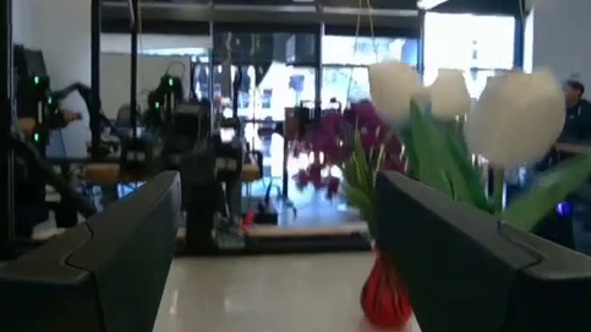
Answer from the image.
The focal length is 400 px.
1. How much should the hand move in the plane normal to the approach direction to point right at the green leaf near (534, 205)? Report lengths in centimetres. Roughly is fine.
Shift 14 cm to the right and 5 cm down.
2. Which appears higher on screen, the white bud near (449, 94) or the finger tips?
In the picture, the white bud near (449, 94) appears higher than the finger tips.
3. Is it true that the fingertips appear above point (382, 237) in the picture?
Yes.
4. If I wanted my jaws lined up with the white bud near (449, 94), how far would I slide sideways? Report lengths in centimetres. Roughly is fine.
14 cm to the right, more or less.
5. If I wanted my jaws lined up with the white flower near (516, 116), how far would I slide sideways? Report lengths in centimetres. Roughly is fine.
11 cm to the right, more or less.
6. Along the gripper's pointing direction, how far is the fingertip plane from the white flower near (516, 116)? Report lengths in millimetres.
I'd say 66 mm.
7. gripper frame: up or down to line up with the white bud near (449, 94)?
To aim directly at the white bud near (449, 94), the end effector must shift, in its own frame, down.
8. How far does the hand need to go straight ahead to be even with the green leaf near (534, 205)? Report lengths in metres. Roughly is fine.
Looks like 0.08 m.
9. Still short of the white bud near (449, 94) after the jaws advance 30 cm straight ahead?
No.
